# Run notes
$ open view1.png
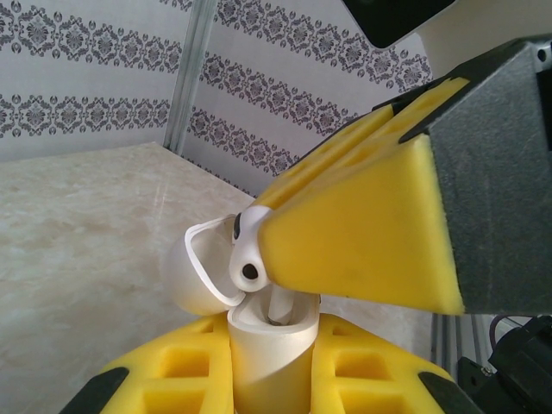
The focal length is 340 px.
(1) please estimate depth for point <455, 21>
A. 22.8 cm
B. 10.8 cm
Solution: B. 10.8 cm
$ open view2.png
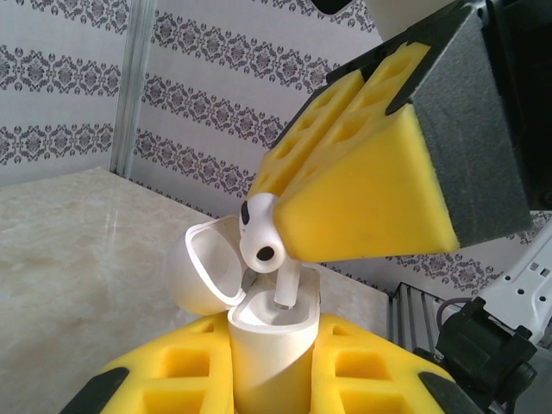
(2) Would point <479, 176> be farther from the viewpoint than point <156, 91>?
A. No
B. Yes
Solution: A. No
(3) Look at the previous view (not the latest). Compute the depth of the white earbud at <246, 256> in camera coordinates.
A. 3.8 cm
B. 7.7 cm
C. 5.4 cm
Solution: B. 7.7 cm
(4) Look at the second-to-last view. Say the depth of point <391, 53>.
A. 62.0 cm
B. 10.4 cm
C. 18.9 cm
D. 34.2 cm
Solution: A. 62.0 cm
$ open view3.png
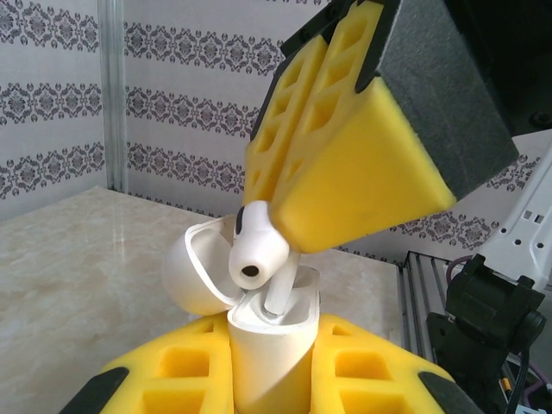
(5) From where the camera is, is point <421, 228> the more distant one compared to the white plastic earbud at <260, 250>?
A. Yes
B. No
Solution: A. Yes
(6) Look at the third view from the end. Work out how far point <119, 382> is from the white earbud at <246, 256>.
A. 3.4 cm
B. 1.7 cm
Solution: A. 3.4 cm
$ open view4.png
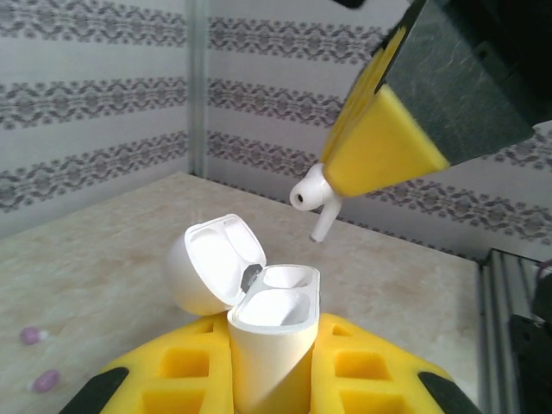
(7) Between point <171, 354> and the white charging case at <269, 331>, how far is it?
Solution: 2.1 cm
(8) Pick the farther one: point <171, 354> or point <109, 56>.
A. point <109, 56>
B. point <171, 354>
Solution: A. point <109, 56>
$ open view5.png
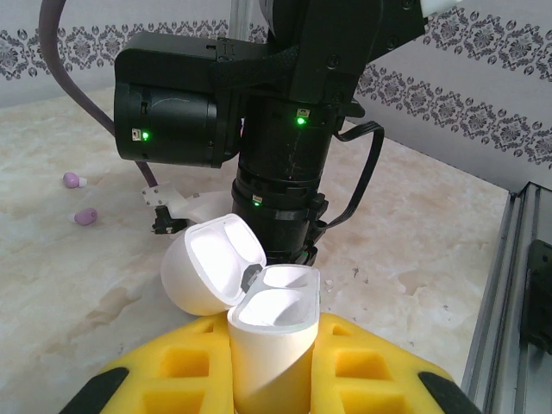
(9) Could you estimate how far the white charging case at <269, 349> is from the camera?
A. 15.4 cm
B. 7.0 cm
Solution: B. 7.0 cm
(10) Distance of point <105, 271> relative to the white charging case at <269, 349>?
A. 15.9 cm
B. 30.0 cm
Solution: B. 30.0 cm
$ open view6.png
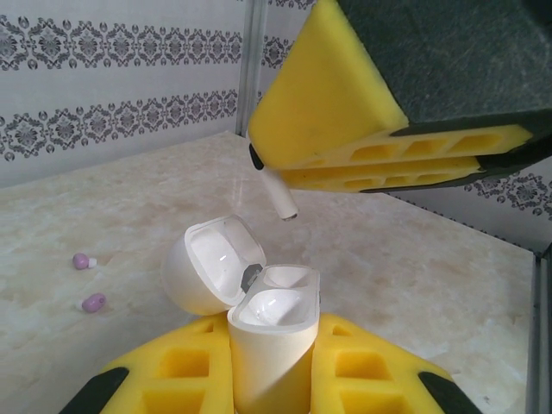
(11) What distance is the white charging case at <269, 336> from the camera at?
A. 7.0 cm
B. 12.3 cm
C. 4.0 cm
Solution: A. 7.0 cm
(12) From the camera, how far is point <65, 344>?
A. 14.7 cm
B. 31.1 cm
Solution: B. 31.1 cm
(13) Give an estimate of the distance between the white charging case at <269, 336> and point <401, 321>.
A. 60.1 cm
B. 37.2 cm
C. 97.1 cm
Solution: B. 37.2 cm
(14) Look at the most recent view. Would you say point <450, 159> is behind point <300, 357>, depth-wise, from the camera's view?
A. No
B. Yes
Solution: B. Yes
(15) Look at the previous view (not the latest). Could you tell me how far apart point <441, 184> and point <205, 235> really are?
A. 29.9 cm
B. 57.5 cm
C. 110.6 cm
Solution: B. 57.5 cm
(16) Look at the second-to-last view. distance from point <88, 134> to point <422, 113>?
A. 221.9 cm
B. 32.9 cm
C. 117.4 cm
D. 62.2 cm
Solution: D. 62.2 cm
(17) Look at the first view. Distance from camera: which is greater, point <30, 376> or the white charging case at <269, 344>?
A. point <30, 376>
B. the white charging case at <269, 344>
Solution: A. point <30, 376>
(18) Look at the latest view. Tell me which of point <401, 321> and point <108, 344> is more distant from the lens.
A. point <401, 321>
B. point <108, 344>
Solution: A. point <401, 321>
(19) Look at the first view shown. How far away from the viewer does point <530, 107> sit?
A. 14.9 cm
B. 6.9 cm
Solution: B. 6.9 cm
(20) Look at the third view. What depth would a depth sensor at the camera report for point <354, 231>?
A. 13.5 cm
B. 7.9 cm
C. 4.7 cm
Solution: B. 7.9 cm
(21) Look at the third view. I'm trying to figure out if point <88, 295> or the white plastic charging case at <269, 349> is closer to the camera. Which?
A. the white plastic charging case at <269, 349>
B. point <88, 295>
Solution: A. the white plastic charging case at <269, 349>
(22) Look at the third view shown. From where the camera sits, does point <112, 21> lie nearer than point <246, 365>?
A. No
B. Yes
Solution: A. No
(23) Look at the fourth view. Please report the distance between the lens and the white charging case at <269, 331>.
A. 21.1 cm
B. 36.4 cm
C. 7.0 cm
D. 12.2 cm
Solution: C. 7.0 cm
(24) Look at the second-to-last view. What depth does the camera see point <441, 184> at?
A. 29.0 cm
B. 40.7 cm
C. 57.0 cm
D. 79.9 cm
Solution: C. 57.0 cm
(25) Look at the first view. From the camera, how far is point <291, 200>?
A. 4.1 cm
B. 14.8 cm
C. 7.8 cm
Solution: C. 7.8 cm
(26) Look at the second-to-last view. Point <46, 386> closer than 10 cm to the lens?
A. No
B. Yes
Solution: A. No
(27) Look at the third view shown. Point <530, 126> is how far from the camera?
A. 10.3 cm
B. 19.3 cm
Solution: A. 10.3 cm
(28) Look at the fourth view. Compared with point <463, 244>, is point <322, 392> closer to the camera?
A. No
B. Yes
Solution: B. Yes
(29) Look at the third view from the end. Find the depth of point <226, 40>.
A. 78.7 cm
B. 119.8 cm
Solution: A. 78.7 cm
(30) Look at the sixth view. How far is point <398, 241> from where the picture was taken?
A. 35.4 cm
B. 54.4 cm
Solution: B. 54.4 cm
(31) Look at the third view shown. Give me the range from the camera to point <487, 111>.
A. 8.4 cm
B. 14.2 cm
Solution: A. 8.4 cm
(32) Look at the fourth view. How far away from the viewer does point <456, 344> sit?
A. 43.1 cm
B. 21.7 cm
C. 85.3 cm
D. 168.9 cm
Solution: A. 43.1 cm
